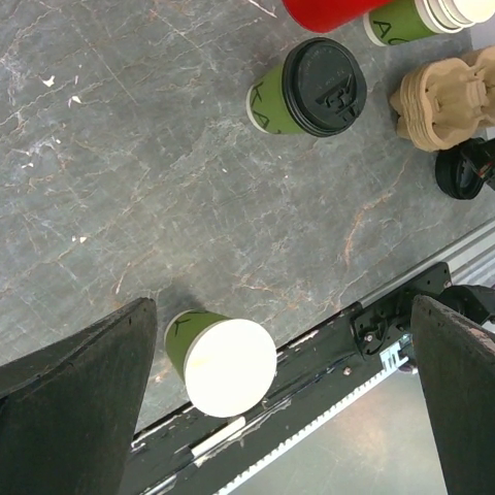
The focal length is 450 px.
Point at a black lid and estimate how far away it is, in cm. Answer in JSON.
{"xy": [324, 79], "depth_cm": 41.0}
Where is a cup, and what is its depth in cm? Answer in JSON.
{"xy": [221, 353], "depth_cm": 38.8}
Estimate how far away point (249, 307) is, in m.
0.524
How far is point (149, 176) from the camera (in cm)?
44.9
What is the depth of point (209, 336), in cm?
38.1
